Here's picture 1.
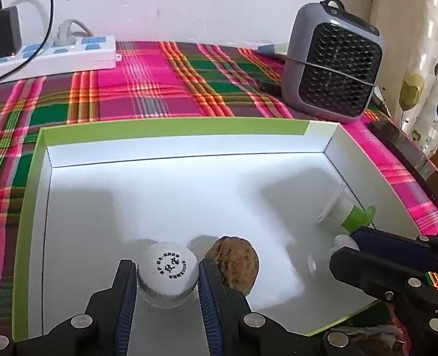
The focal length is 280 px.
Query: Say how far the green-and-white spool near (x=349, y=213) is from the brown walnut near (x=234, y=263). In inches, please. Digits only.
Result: 3.8
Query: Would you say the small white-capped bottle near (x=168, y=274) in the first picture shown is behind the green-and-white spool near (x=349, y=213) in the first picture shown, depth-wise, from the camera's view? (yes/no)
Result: No.
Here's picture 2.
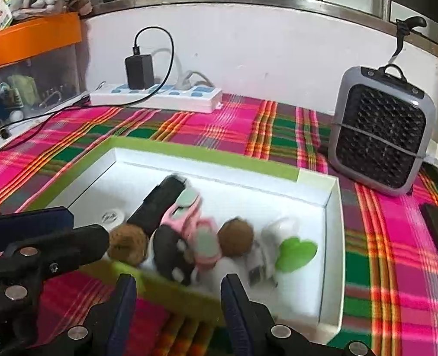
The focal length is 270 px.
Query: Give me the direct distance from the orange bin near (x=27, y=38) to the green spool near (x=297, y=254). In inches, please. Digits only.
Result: 21.5
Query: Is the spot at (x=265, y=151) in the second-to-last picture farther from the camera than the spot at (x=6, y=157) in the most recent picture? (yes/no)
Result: No.
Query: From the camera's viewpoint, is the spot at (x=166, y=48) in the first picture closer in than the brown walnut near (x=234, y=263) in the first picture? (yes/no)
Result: No.
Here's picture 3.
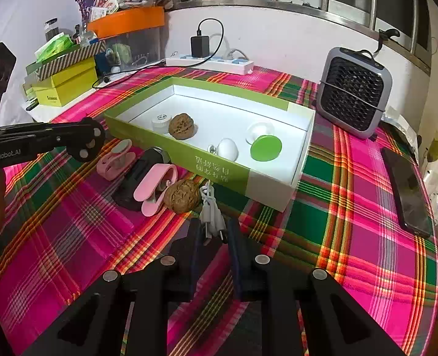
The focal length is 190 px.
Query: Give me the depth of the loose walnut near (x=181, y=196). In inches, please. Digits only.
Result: 5.6
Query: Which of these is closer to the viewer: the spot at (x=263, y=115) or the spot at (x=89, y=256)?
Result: spot at (x=89, y=256)
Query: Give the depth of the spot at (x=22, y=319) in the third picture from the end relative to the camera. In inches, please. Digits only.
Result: 2.9
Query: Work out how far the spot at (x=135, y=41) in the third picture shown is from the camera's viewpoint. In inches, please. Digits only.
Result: 17.0
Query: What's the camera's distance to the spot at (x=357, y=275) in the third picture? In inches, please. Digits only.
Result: 4.3
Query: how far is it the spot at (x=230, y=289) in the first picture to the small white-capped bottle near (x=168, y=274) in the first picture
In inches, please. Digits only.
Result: 1.1
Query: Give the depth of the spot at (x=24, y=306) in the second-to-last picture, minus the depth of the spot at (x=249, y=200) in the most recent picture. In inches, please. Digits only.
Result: -4.4
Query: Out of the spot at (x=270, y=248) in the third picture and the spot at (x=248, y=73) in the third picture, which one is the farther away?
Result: spot at (x=248, y=73) in the third picture
